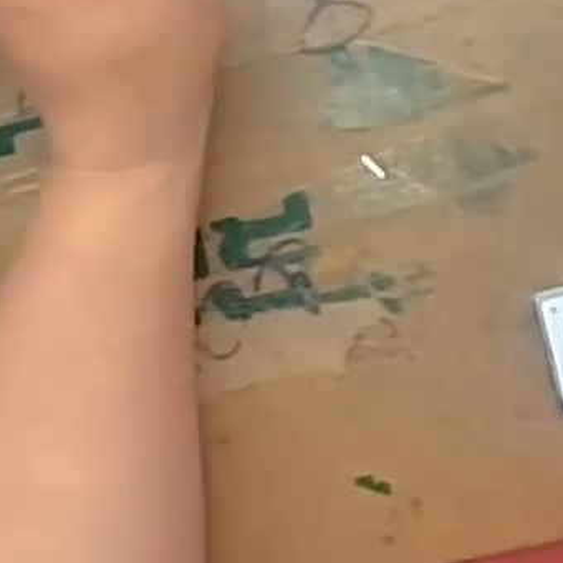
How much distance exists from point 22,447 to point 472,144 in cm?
18.5

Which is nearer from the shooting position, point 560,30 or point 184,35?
point 184,35

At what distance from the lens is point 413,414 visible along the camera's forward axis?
400mm

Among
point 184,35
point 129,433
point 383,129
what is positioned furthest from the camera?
point 383,129

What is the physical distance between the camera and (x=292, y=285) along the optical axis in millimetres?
393

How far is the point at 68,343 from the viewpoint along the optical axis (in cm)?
33.8

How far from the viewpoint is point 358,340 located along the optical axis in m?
0.396

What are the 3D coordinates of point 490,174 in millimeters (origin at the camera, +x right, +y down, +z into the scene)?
(76, -39, 383)

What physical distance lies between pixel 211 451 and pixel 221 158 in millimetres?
108

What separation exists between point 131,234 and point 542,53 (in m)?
0.160

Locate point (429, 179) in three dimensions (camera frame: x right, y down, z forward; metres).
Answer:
(0.054, -0.037, 0.386)

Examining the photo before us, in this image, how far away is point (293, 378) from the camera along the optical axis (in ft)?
1.311

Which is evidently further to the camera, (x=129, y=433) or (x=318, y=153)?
(x=318, y=153)

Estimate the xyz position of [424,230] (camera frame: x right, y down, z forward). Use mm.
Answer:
(52, -19, 389)

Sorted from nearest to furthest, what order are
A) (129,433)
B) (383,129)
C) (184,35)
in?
(184,35), (129,433), (383,129)

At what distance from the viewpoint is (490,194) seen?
0.385 meters

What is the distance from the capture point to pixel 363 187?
1.269 ft

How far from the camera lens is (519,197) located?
0.383 meters

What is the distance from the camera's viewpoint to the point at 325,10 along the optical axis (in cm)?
37.7

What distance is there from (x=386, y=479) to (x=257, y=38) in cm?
16.9

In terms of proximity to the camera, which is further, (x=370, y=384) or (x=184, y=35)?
(x=370, y=384)

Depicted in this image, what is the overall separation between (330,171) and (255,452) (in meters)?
0.108

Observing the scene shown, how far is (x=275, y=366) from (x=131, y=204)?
98 mm
